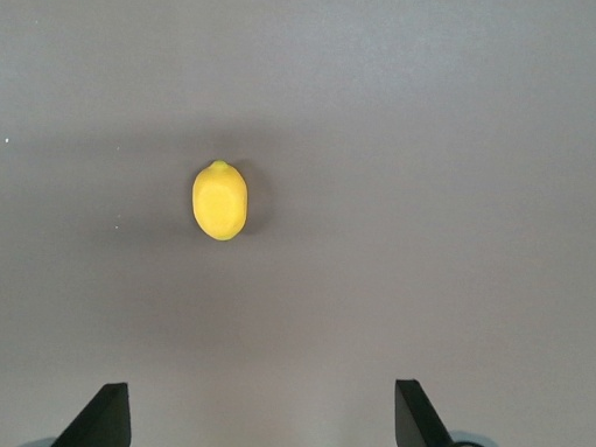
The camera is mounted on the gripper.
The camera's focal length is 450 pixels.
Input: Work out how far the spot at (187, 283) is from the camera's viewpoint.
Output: 0.581 metres
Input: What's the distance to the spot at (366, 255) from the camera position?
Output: 0.566 metres
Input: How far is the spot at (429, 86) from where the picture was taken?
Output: 0.504 metres
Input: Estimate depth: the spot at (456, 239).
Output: 0.558 metres
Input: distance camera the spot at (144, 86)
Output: 0.507 metres
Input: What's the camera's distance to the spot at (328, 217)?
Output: 0.552 metres
